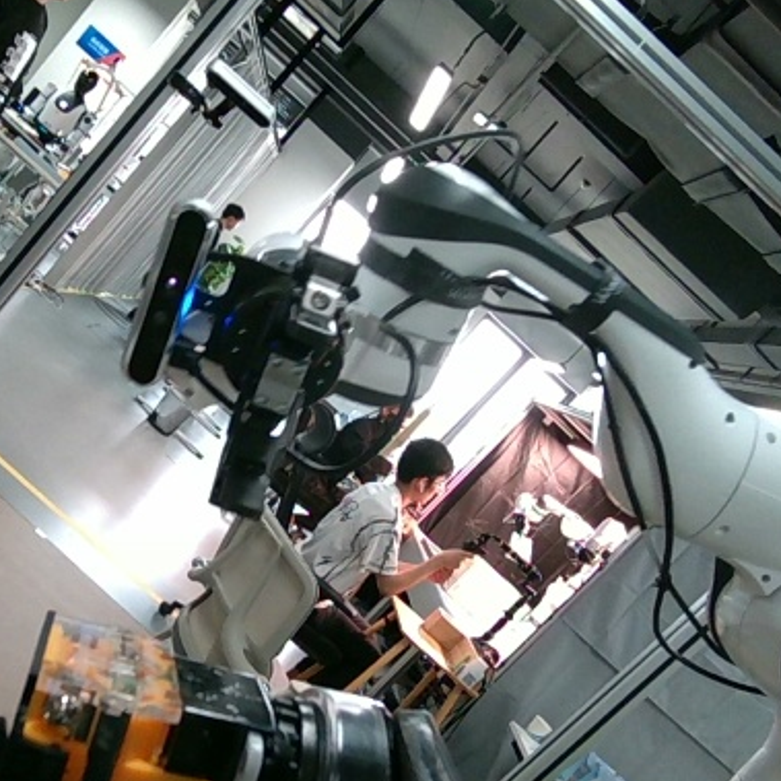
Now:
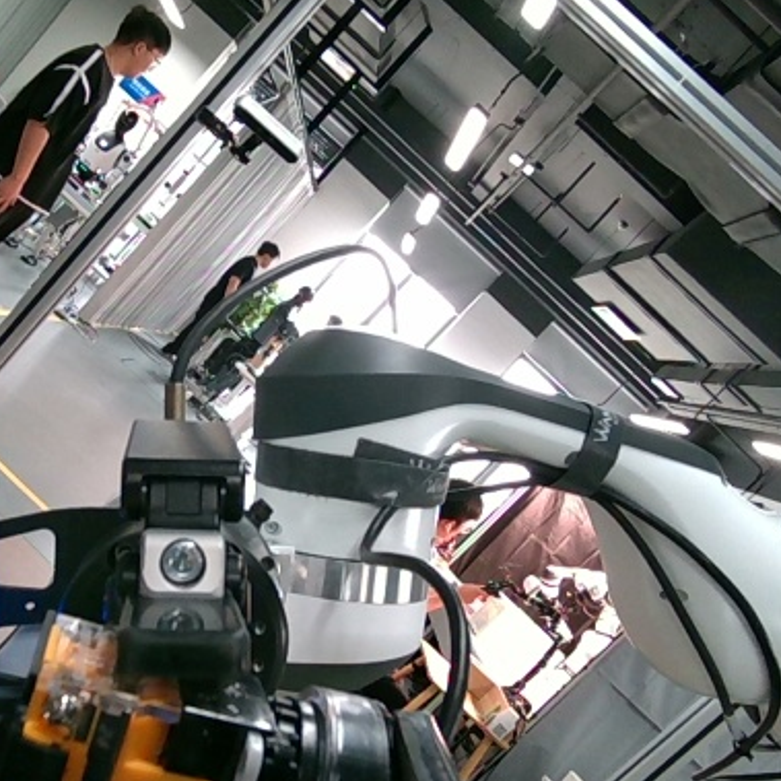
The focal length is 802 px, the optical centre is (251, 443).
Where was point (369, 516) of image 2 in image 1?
moved
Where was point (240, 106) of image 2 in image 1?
[211, 70]
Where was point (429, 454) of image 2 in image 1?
moved
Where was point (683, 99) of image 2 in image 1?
[640, 60]
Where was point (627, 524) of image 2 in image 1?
moved
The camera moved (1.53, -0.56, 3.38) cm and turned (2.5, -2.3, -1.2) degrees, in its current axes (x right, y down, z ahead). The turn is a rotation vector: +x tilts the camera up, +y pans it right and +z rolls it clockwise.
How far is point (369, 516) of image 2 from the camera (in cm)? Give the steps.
Match in image 1: it moved, so can't triangulate
Depth ~ 38.1 cm
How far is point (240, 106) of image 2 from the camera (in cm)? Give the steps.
Match in image 1: (211, 70)
Lens distortion: small
Corrected for the turn = (211, 70) rotated by (-2.5, 2.3, 1.2) degrees = (251, 112)
Parallax in x = 251 - 240 = 11 px
Pixels from centre = 251 - 251 = 0 px
Depth = (focal length * move right - pixels from centre * move ahead) / parallax = (802 * 1.53 - 0 * 3.38) / 11 = (1227.06 - 0) / 11 = 1227.06 / 11 = 111.6 cm
